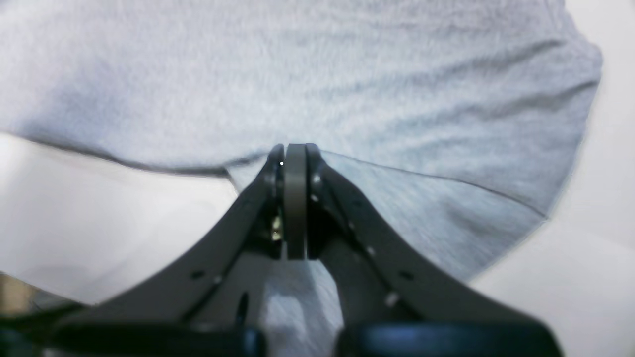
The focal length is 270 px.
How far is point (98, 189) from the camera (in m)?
0.182
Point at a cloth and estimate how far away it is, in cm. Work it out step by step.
Pixel: (437, 88)
Edge pixels: (32, 140), (580, 140)
Apparent size = 580 - 32 = 548 px
True size ≈ 40.5 cm
Distance from the camera = focal length × true size / apparent size = 270 × 40.5 / 548 = 20.0 cm
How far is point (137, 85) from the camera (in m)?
0.196
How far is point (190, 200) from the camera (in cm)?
18.3
